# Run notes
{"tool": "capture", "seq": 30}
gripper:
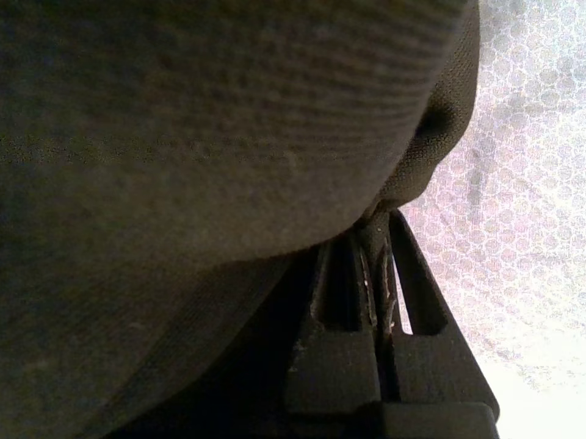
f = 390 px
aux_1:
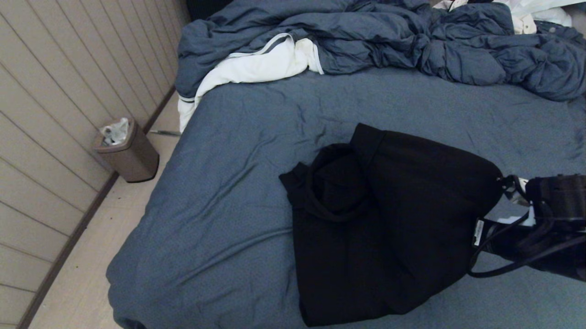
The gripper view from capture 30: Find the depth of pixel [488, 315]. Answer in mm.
about 181 millimeters
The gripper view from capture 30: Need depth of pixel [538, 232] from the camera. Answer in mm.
about 165 millimeters
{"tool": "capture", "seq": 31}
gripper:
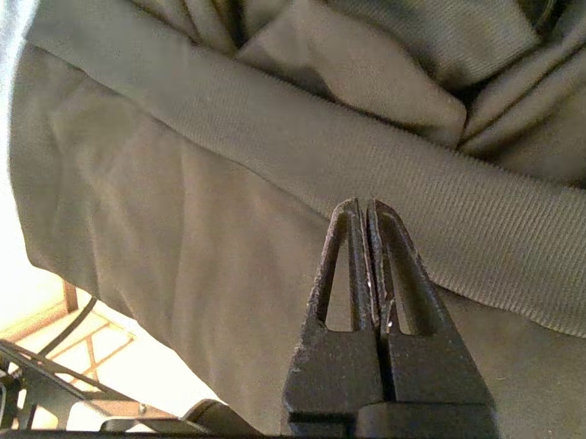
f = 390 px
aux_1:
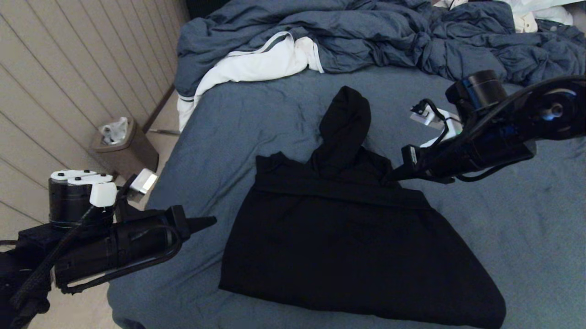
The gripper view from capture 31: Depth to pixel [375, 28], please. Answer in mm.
about 195 millimeters
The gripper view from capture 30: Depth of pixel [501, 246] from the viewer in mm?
about 170 millimeters
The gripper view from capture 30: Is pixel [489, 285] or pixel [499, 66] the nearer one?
pixel [499, 66]
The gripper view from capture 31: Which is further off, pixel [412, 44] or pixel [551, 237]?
pixel [412, 44]
